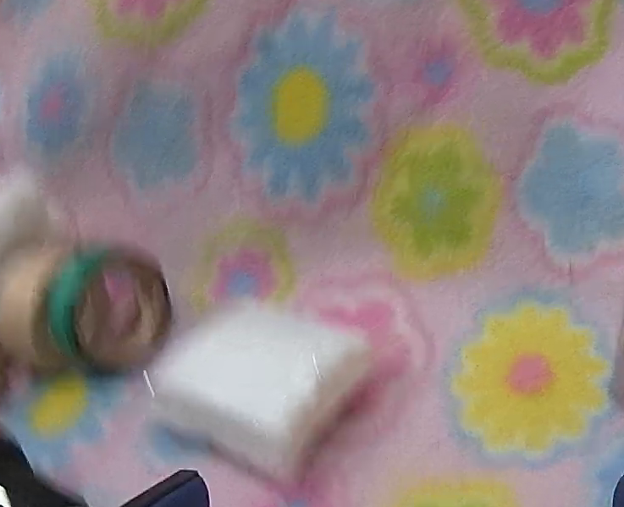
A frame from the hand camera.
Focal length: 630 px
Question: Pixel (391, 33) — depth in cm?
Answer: 23.7 cm

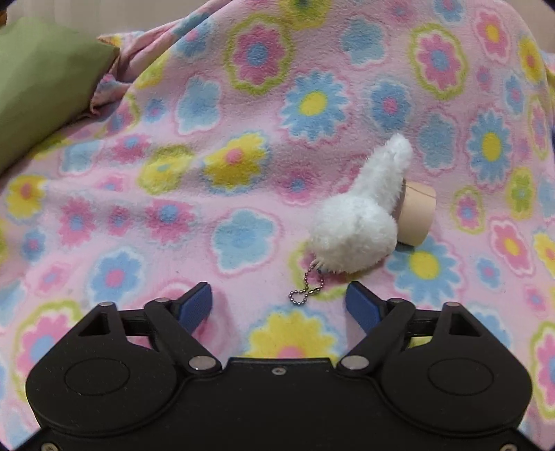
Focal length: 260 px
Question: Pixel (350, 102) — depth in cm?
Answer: 20.1 cm

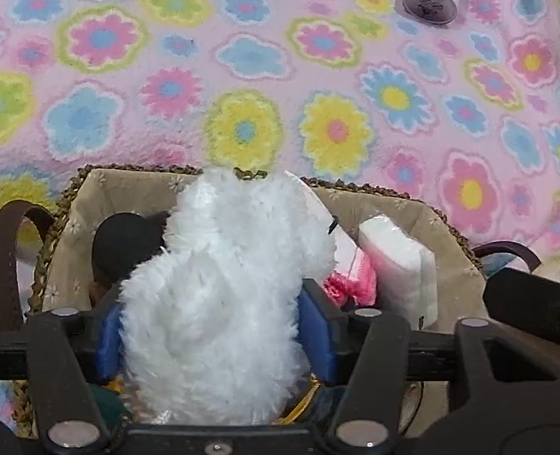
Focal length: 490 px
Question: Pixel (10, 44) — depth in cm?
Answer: 28.4 cm

